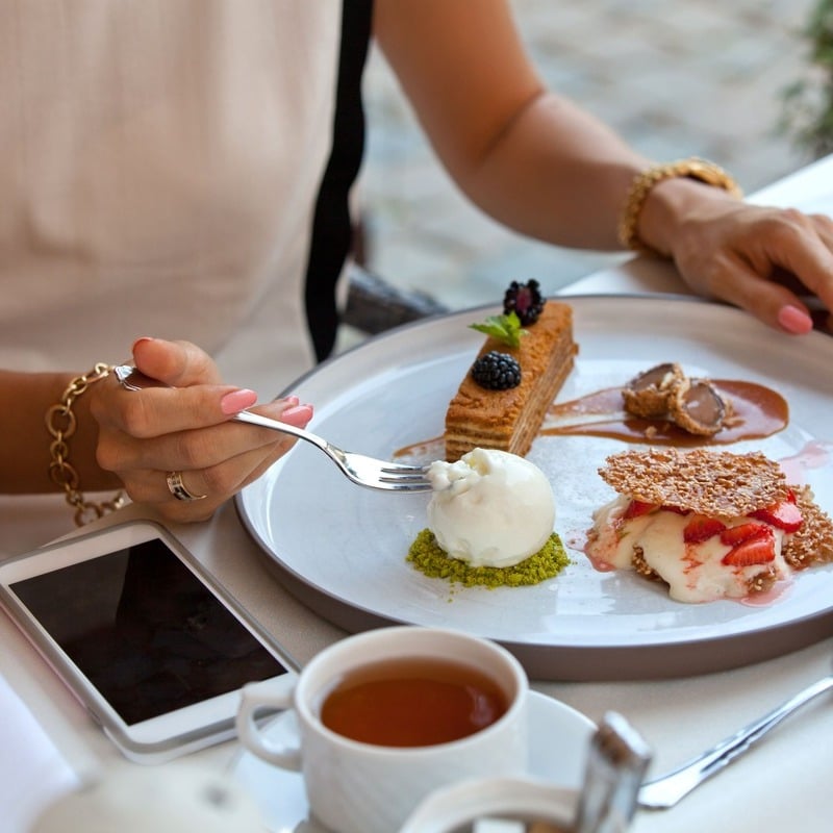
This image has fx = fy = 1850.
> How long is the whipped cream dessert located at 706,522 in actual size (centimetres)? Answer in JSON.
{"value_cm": 10.3}
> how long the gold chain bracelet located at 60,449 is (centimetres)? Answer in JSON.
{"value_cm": 7.1}
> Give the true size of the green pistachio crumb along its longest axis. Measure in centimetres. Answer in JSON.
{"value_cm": 6.9}
